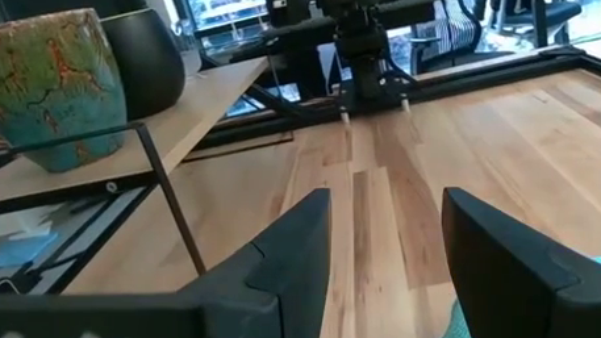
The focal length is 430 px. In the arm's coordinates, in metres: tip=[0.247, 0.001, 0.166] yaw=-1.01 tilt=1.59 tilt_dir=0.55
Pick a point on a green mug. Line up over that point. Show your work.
Green mug: at (36, 86)
Spot straight below the gripper: below the picture
Offset right in the picture: about -0.231 m
Offset up in the picture: about 0.198 m
Picture right, in the arm's axes = (cos(yaw), sin(yaw)) = (cos(-1.01), sin(-1.01)) = (0.532, -0.847)
Picture up, in the arm's axes = (-sin(yaw), cos(yaw)) = (0.847, 0.532)
Move = offset right * picture right + offset up * picture up = -0.231 * (0.532, -0.847) + 0.198 * (0.847, 0.532) = (0.045, 0.301) m
Target = tip + move = (0.247, 0.001) + (0.045, 0.301) = (0.292, 0.302) m
Distance to move = sqrt(0.045^2 + 0.301^2) = 0.304 m
Already lined up (within 0.02 m)? 0.304 >= 0.02, so no
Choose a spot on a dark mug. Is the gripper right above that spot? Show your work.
Dark mug: at (147, 61)
Spot straight below the gripper: below the picture
Offset right in the picture: about -0.218 m
Offset up in the picture: about 0.341 m
Picture right, in the arm's axes = (cos(yaw), sin(yaw)) = (cos(-1.01), sin(-1.01)) = (0.532, -0.847)
Picture up, in the arm's axes = (-sin(yaw), cos(yaw)) = (0.847, 0.532)
Move = offset right * picture right + offset up * picture up = -0.218 * (0.532, -0.847) + 0.341 * (0.847, 0.532) = (0.173, 0.366) m
Target = tip + move = (0.247, 0.001) + (0.173, 0.366) = (0.420, 0.367) m
Distance to move = sqrt(0.173^2 + 0.366^2) = 0.405 m
Lined up (within 0.02 m)? 0.405 >= 0.02, so no
